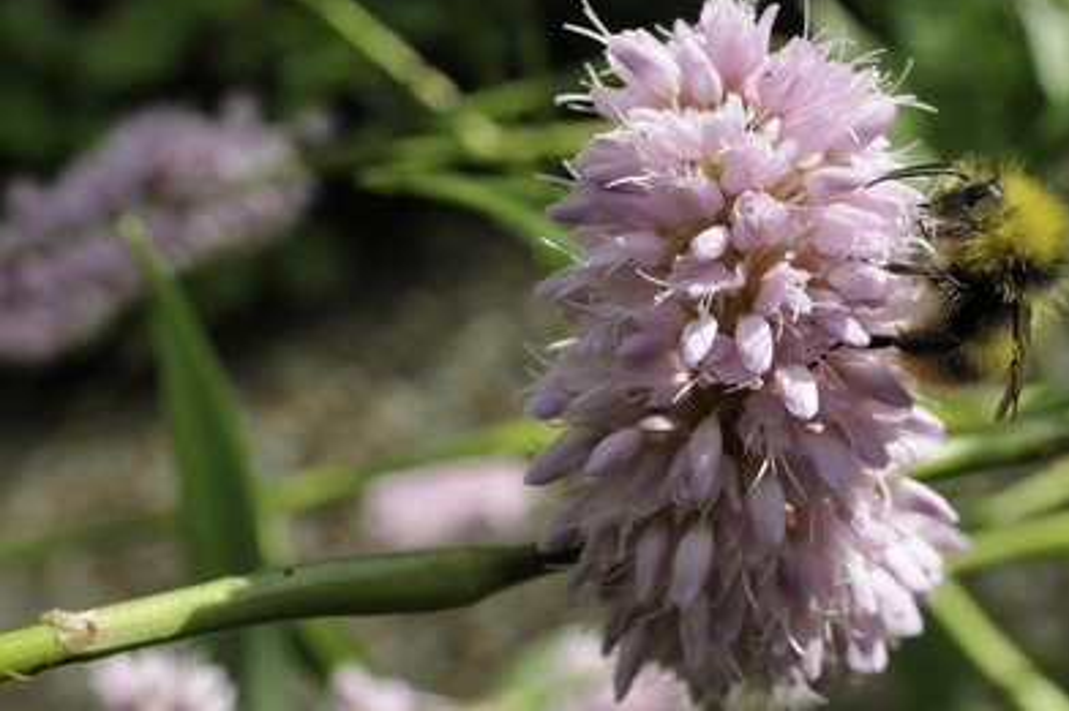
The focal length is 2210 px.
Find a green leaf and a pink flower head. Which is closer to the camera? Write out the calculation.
Green leaf: at (486, 202), depth: about 14.8 cm
Pink flower head: at (451, 505), depth: about 26.1 cm
Comparison: 14.8 < 26.1
Answer: green leaf
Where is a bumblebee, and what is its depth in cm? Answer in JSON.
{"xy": [983, 273], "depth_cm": 12.1}
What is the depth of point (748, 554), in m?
0.112
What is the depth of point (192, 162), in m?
0.211
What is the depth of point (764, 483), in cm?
11.1
